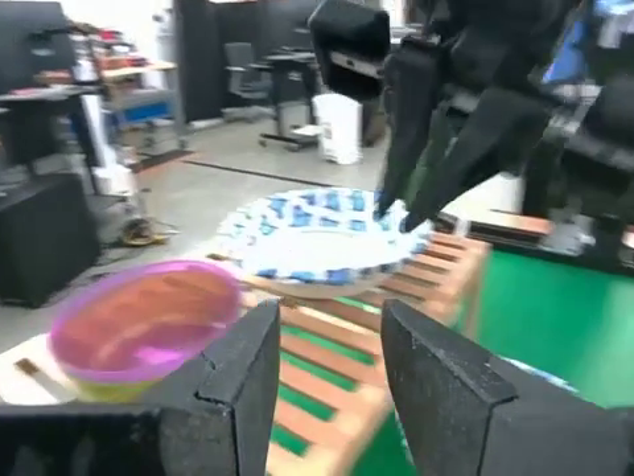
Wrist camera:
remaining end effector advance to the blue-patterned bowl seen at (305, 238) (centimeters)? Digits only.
30.2
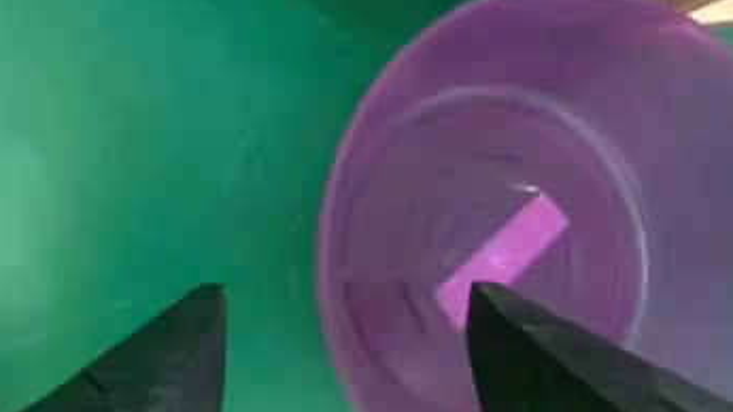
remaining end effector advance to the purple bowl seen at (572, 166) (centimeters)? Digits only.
6.6
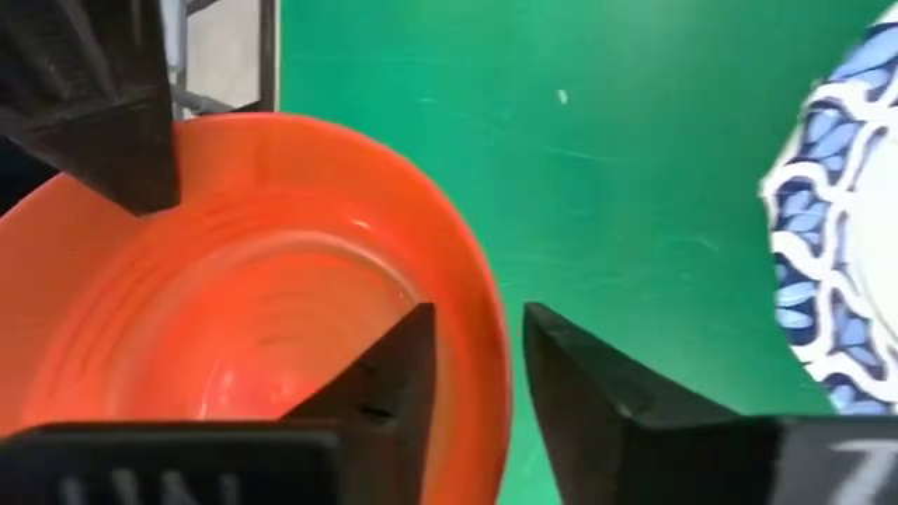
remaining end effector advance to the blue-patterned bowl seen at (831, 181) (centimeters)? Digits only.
5.5
